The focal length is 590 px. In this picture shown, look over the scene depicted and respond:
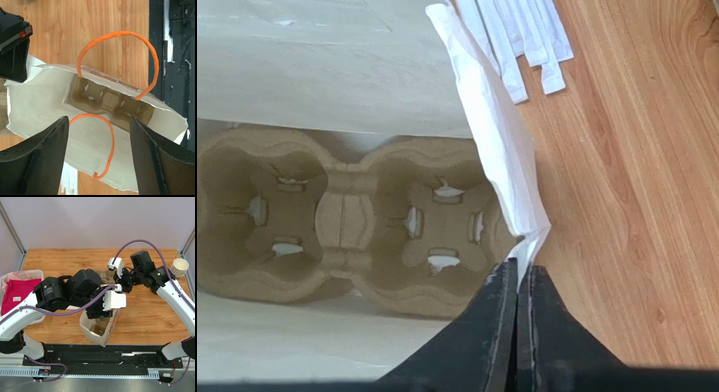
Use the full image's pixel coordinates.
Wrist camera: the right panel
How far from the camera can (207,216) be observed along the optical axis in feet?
1.263

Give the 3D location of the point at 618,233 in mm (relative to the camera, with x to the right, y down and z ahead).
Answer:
(111, 26, 396)

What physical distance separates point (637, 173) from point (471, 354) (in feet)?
1.095

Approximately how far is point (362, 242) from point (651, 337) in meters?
0.205

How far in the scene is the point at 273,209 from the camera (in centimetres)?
41.5

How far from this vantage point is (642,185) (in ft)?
1.298

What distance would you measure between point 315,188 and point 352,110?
0.374 feet

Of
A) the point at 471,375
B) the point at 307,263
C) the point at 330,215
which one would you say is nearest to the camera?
the point at 471,375

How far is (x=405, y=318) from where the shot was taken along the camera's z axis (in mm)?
384

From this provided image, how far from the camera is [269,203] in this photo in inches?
16.37

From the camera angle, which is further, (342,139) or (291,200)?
(291,200)

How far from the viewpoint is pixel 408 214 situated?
398mm

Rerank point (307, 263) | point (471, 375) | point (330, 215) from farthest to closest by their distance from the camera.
1. point (307, 263)
2. point (330, 215)
3. point (471, 375)

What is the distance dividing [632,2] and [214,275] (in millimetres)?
330

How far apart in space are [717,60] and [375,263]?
0.268 m

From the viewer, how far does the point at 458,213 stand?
0.394 meters

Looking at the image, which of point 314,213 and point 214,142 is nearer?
point 214,142

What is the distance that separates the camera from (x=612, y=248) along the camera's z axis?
0.397m

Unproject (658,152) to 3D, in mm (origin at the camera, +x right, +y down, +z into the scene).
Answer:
(139, -30, 395)

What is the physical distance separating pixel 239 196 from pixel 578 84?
9.47 inches

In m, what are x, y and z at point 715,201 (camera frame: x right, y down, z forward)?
(0.178, 0.004, 0.390)

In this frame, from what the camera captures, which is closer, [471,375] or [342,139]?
[471,375]

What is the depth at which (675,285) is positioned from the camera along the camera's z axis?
0.391m
